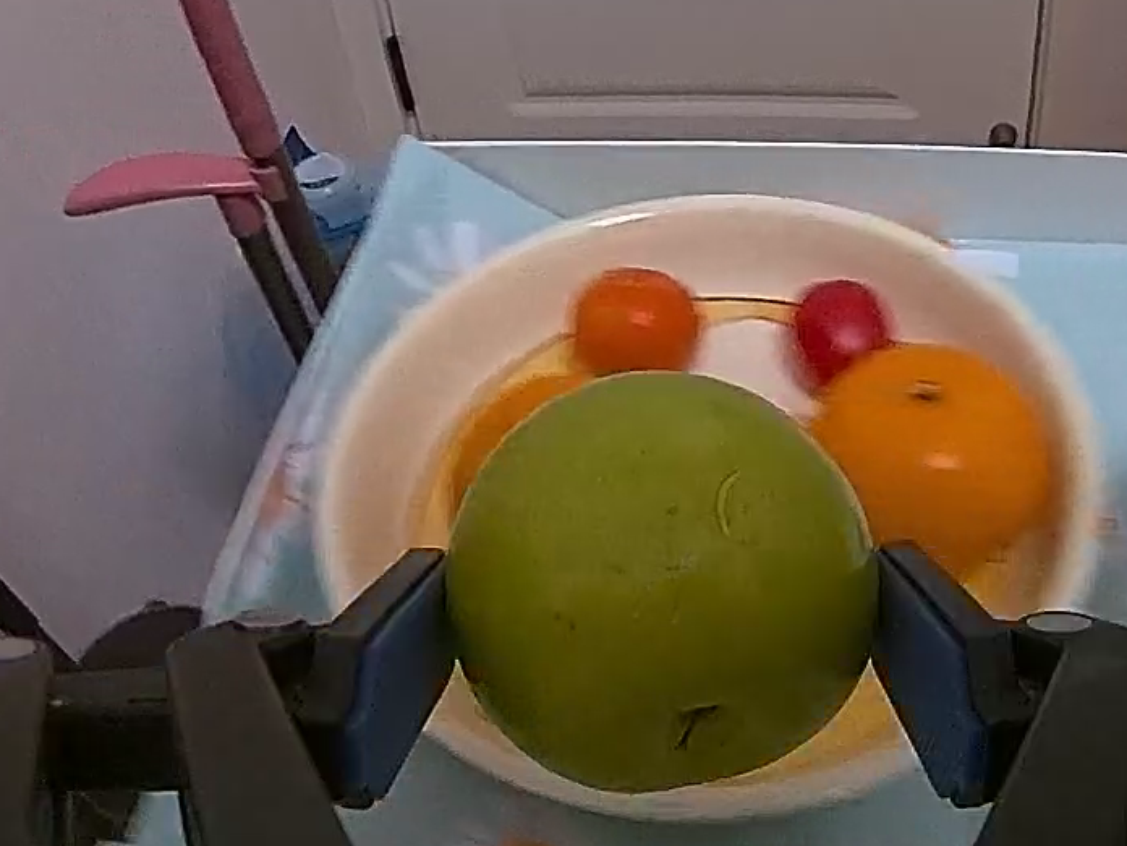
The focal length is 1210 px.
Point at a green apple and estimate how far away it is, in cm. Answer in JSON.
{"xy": [659, 561], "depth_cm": 12.6}
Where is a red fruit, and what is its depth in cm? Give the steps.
Location: (839, 320)
Edge pixels: (794, 352), (877, 296)
Span in the image = sqrt((877 - 794)^2 + (352 - 296)^2) = 100 px
Actual span ≈ 2.9 cm
Depth = focal length * actual span / span in the image = 1210 * 2.9 / 100 = 35.1 cm
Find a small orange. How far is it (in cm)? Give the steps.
Location: (938, 444)
Edge pixels: (874, 353), (1004, 549)
Span in the image = sqrt((1004 - 874)^2 + (549 - 353)^2) = 235 px
Actual span ≈ 5.8 cm
Depth = focal length * actual span / span in the image = 1210 * 5.8 / 235 = 29.9 cm
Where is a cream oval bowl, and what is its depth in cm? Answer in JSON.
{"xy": [488, 320], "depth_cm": 36.3}
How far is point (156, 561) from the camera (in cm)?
104.8
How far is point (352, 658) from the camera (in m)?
0.110
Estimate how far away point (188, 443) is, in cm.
111.7
